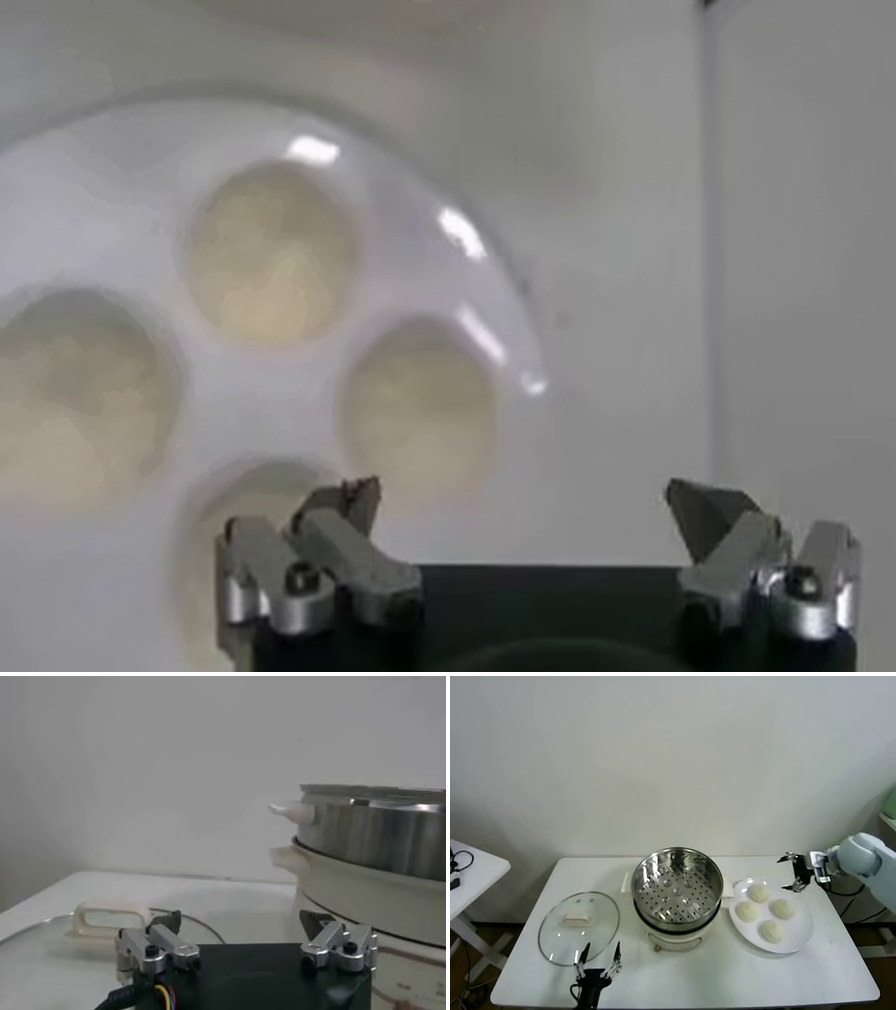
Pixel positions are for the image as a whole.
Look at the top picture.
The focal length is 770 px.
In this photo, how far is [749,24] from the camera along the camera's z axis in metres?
0.529

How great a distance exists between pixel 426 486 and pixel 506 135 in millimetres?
209

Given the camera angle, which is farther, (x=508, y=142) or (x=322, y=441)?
(x=508, y=142)

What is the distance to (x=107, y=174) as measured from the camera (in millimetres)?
339

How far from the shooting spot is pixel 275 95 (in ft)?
1.285

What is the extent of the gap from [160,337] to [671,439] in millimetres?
302

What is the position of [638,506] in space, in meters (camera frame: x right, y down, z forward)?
(0.115, 0.102, 0.455)

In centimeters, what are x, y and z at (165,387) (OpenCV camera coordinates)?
(-12.4, 2.2, 34.5)

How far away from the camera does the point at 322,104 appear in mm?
402

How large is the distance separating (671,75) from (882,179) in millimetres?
167

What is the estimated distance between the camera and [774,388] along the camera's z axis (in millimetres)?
474

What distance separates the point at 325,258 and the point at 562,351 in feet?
0.498

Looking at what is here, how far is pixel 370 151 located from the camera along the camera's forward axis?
1.329 feet

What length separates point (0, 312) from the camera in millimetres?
317

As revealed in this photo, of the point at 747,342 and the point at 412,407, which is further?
the point at 747,342

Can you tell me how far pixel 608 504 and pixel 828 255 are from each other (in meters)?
0.199

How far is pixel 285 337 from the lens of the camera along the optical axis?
0.372 m

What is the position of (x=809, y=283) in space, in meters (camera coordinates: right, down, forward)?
(0.222, -0.033, 0.457)

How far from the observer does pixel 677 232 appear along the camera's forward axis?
0.503 m

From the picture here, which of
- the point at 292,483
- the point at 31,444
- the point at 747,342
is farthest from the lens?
the point at 747,342

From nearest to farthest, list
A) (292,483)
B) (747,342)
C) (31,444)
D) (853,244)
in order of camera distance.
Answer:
(31,444) → (292,483) → (853,244) → (747,342)

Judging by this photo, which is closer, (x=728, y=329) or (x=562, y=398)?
(x=562, y=398)

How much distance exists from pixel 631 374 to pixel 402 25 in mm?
246
